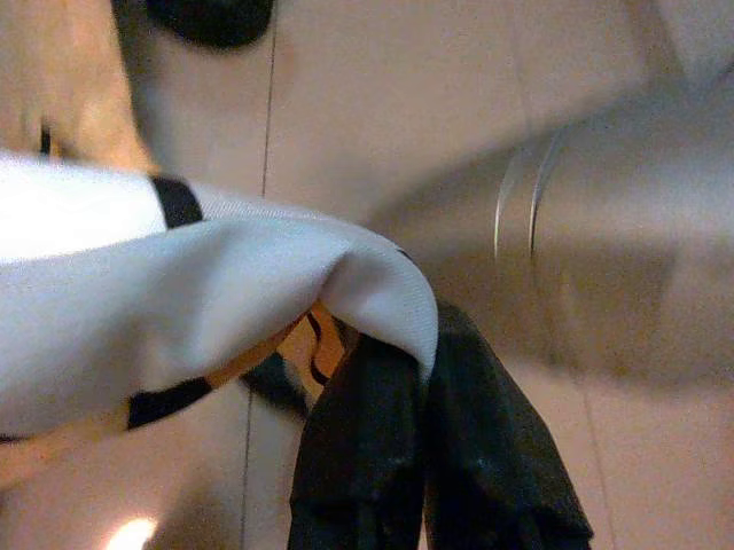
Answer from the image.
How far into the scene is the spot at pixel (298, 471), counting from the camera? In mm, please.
63 mm.
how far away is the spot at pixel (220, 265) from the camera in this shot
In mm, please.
64 mm.
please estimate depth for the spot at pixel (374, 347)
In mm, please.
69 mm.
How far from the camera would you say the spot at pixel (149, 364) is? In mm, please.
63 mm.
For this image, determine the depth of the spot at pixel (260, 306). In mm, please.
66 mm.
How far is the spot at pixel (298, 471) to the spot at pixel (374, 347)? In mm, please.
20 mm.
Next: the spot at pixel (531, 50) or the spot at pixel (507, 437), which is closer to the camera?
The spot at pixel (507, 437).
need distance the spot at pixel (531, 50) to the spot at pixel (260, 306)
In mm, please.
1027 mm.
